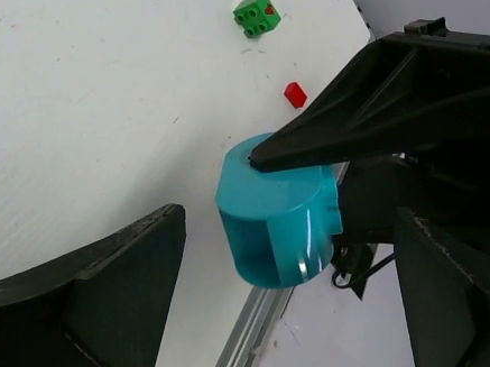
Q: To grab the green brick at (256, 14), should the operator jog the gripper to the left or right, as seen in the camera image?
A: Left
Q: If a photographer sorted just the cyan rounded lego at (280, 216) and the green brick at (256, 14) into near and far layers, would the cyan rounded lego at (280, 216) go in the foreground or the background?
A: The foreground
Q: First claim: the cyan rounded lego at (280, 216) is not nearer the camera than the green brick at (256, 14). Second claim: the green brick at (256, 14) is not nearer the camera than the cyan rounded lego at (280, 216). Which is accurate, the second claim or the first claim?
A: The second claim
